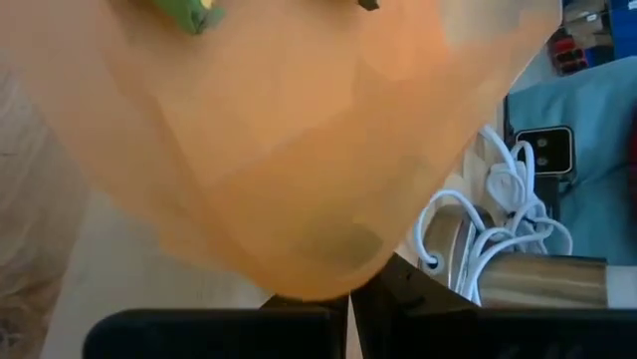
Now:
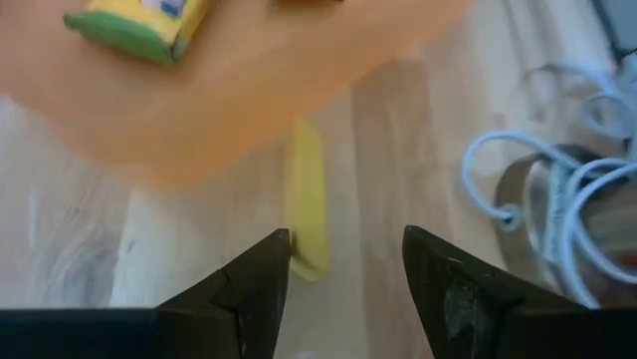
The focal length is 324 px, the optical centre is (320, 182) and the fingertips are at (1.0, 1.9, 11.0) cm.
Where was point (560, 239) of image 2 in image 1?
[466, 289]
